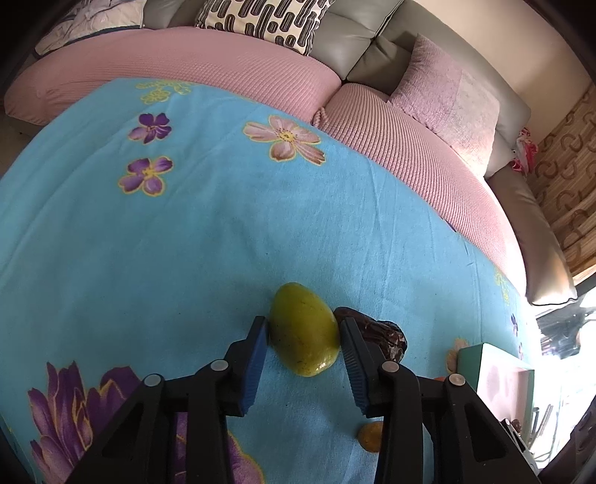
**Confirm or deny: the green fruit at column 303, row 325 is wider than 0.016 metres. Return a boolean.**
true

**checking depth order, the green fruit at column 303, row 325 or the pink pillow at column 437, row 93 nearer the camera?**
the green fruit

